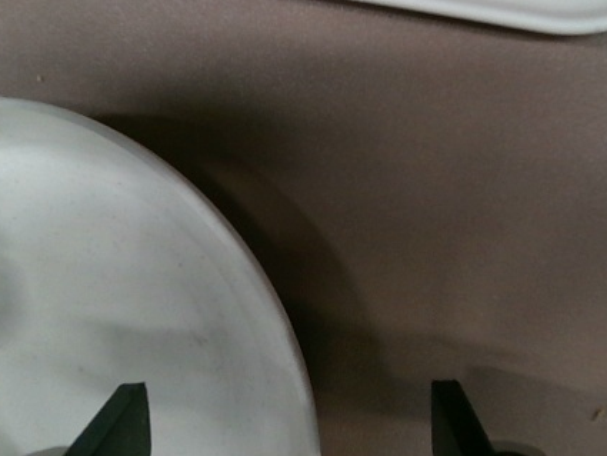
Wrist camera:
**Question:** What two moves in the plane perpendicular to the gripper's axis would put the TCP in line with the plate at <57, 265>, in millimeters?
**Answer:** left: 84 mm, then up: 31 mm

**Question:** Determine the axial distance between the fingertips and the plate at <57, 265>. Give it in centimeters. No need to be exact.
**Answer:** 4 cm

